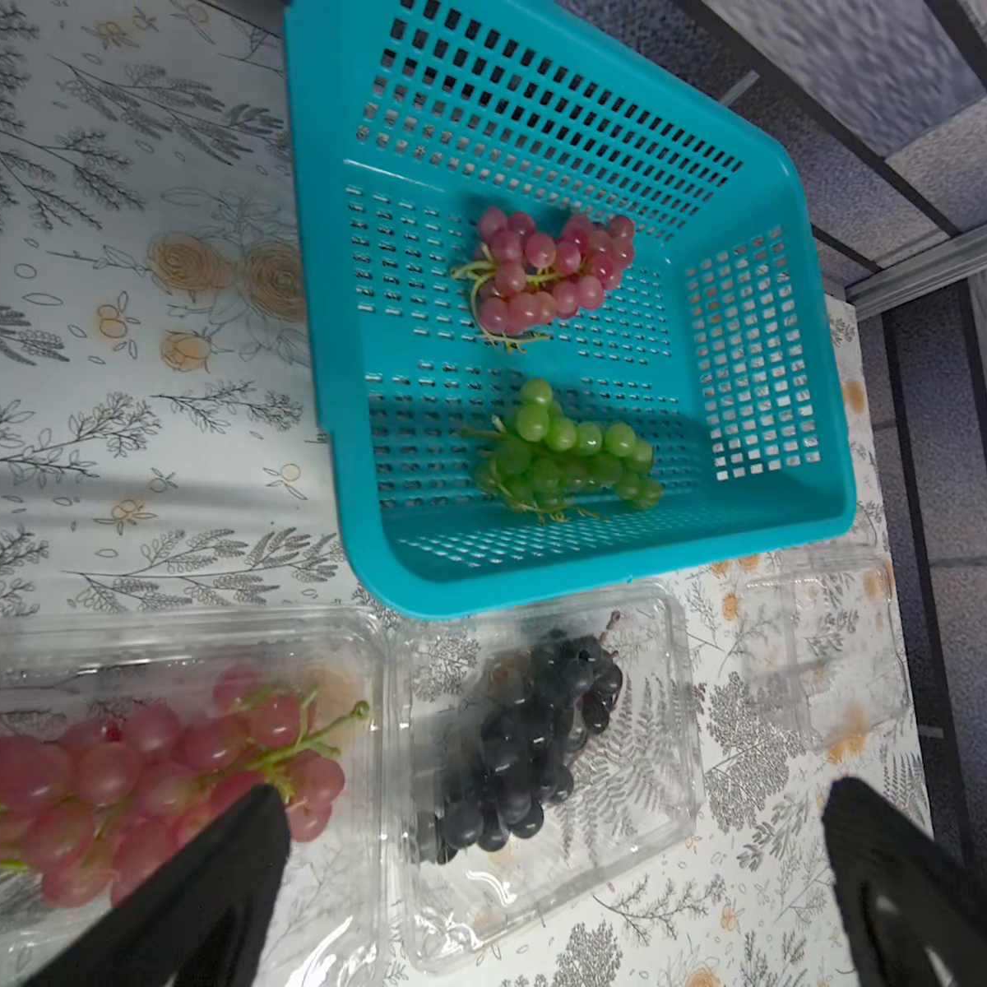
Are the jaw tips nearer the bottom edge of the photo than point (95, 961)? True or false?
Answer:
False.
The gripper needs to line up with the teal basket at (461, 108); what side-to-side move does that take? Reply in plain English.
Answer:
The TCP must translate sideways to align with the teal basket, by 47 mm to the left.
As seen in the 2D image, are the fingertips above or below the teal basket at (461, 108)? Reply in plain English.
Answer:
The fingertips appear below the teal basket at (461, 108) in the 2D image.
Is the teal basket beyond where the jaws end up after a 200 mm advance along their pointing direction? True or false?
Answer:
True
